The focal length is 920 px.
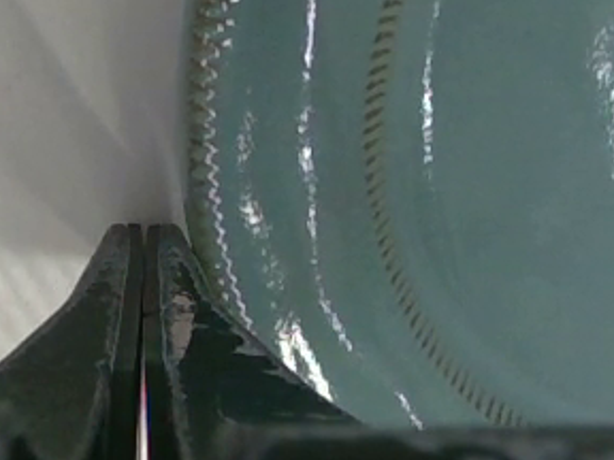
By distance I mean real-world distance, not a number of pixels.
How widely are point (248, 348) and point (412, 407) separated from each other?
2.99 inches

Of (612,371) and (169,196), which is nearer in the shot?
(169,196)

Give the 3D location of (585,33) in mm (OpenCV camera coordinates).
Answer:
(40, -29, 141)

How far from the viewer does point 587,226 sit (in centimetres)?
15.7

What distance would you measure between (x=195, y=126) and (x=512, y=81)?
1.88 inches

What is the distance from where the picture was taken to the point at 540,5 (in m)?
0.14

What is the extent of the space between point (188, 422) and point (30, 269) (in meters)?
0.08

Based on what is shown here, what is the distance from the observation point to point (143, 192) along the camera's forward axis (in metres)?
0.14

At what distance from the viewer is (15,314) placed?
15.0 cm

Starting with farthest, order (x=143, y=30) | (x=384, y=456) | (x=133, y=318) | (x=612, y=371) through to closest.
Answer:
1. (x=612, y=371)
2. (x=143, y=30)
3. (x=133, y=318)
4. (x=384, y=456)

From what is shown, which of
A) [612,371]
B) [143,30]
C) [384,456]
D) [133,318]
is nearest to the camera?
[384,456]

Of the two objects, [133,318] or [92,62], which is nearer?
[133,318]

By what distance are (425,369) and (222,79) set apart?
6.3cm

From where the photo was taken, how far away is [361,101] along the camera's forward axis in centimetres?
13.6

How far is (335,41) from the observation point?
0.13 metres

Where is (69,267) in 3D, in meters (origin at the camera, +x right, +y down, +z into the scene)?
(-0.039, 0.006, 0.148)

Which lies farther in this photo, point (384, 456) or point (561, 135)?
point (561, 135)

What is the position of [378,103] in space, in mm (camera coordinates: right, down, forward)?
(10, -19, 137)

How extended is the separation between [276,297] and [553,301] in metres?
0.05

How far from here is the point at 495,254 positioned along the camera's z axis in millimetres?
155

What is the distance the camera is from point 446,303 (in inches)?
6.18

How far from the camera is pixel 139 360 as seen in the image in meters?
0.09
